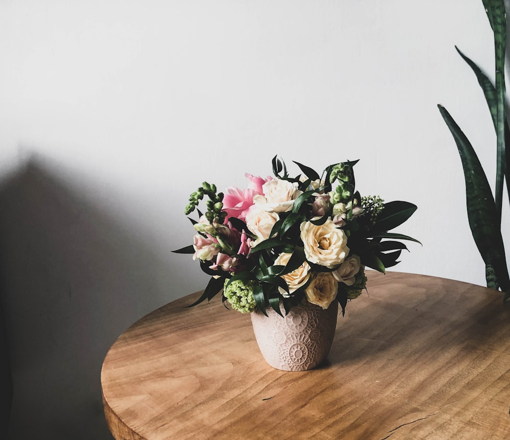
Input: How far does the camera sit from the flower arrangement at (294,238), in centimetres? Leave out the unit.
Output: 103.7
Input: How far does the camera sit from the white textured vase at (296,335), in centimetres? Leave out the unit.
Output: 110.4
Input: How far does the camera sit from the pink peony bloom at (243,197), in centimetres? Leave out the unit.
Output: 109.0
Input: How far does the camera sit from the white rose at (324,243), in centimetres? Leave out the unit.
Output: 100.4
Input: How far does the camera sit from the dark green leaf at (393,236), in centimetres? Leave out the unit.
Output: 106.9
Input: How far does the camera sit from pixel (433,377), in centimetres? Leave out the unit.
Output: 110.2
